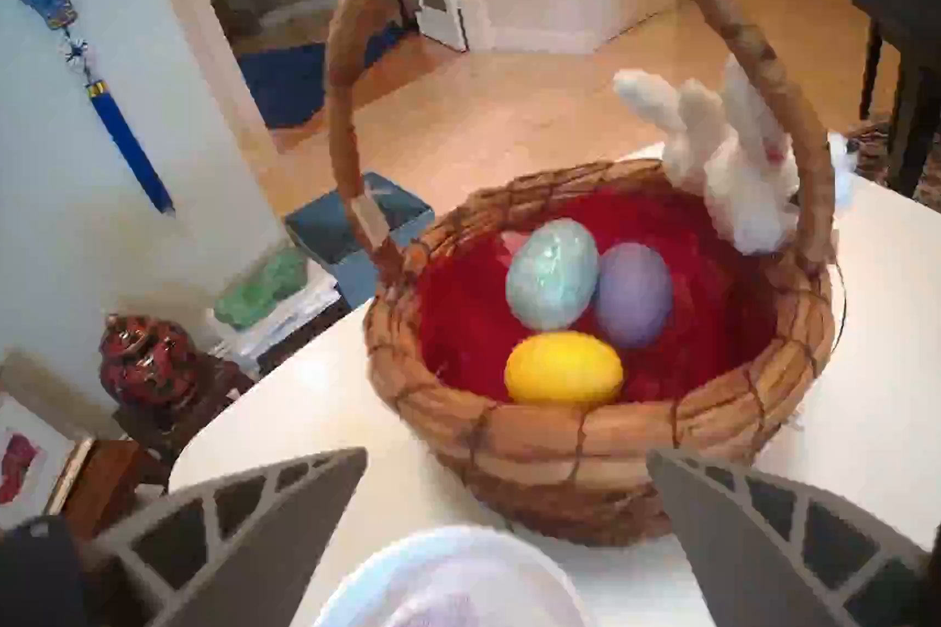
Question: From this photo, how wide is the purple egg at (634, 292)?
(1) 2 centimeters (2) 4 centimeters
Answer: (2)

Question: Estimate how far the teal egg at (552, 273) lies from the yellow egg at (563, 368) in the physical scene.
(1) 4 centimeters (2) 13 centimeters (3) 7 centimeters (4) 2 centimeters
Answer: (1)

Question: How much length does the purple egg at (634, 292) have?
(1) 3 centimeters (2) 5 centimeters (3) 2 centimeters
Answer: (2)

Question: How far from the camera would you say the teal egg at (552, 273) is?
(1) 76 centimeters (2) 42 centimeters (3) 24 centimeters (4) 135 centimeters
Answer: (3)

